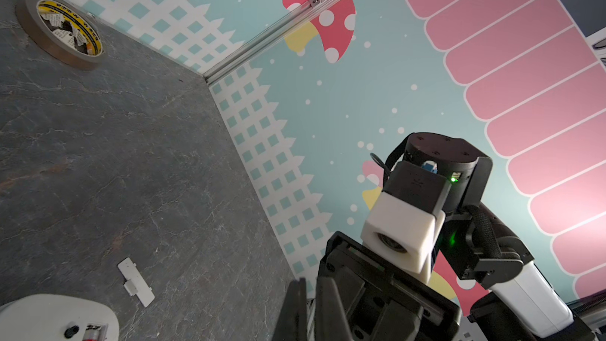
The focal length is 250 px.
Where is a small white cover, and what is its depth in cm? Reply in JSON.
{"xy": [135, 281], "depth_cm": 29.5}
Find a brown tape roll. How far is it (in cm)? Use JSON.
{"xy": [60, 31], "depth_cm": 34.2}
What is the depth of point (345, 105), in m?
0.762
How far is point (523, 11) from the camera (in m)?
0.671
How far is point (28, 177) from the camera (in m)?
0.250
